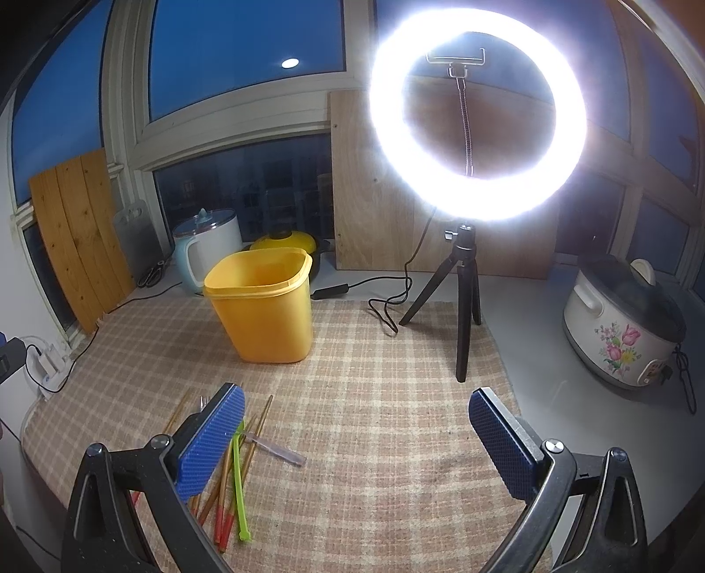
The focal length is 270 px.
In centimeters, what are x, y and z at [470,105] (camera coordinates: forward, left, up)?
(41.0, -24.0, 41.8)

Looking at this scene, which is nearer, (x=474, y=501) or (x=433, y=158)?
(x=474, y=501)

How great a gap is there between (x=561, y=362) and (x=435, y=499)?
31.5 cm

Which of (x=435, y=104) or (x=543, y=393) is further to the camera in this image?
(x=435, y=104)

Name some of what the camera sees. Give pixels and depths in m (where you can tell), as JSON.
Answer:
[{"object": "black tripod", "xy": [464, 308], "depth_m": 0.334}, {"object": "bin", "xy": [260, 308], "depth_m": 0.321}, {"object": "white floral cooker", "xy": [621, 334]}]

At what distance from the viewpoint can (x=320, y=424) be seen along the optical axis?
31.1cm

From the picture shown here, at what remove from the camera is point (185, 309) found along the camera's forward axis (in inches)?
20.44

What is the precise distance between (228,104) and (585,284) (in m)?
0.814

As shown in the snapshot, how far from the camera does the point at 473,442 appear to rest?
273mm

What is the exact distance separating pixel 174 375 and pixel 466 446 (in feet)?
1.455

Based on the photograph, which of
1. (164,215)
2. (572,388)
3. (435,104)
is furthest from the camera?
(164,215)

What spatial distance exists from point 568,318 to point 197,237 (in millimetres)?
759

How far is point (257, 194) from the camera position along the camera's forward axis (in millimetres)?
659

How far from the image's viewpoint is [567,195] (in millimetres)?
539

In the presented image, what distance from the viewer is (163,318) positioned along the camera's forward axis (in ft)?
1.620

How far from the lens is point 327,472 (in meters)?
0.258

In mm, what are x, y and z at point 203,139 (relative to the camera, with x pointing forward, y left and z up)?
(507, 378, 418)

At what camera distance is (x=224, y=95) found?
1.462 feet
